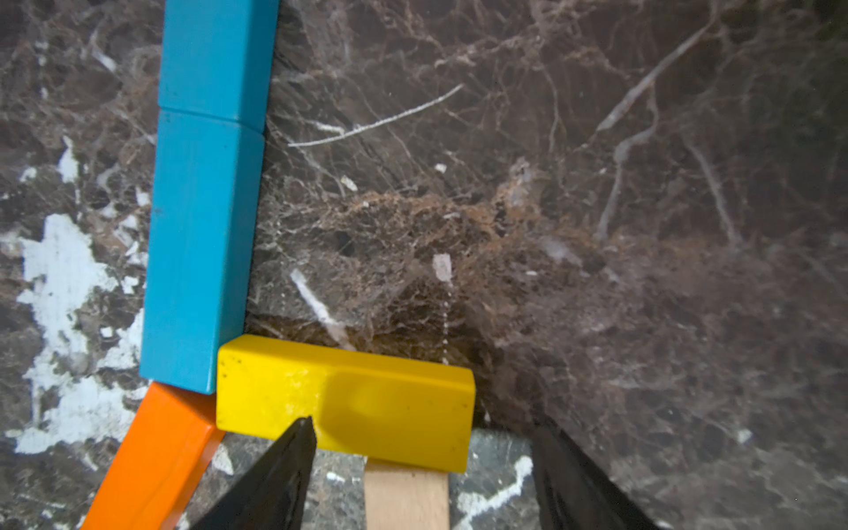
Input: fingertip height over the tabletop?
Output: ~20 millimeters
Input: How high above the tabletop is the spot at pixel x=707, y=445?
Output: ~0 millimeters
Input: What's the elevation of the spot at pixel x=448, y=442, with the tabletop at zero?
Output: ~16 millimeters
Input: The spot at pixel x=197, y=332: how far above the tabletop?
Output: ~16 millimeters
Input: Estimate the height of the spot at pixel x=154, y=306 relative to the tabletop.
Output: ~16 millimeters
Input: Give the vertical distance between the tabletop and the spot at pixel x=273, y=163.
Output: ~0 millimeters
